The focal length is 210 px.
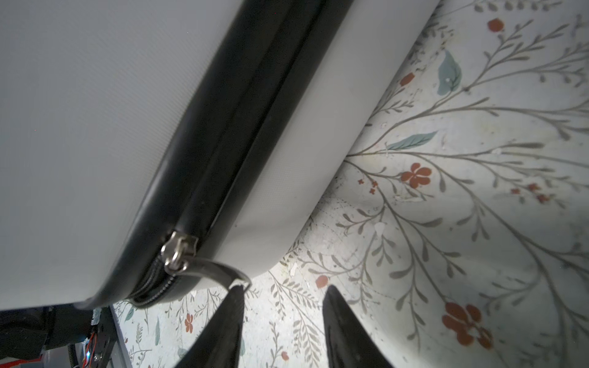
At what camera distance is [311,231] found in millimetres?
168

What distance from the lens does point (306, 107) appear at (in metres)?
0.10

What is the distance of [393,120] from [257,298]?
17.7cm

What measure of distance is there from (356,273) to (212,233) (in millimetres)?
103

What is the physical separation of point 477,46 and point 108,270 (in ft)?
0.72

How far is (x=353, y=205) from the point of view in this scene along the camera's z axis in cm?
15.2

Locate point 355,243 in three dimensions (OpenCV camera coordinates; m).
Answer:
(0.050, 0.042, 0.144)

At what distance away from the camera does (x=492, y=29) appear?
0.412ft

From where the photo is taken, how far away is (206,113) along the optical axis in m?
0.07

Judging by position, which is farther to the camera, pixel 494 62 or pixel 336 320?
pixel 494 62

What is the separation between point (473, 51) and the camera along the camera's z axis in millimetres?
129

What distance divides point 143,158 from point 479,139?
165 mm

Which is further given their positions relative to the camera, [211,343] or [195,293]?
[195,293]

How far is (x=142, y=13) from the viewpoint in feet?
0.17

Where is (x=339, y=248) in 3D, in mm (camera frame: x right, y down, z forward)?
(40, 47, 150)

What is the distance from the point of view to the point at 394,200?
13.6 cm

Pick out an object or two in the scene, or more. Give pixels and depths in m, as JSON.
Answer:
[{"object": "metal zipper slider", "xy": [176, 251], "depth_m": 0.074}]

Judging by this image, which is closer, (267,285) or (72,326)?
(267,285)
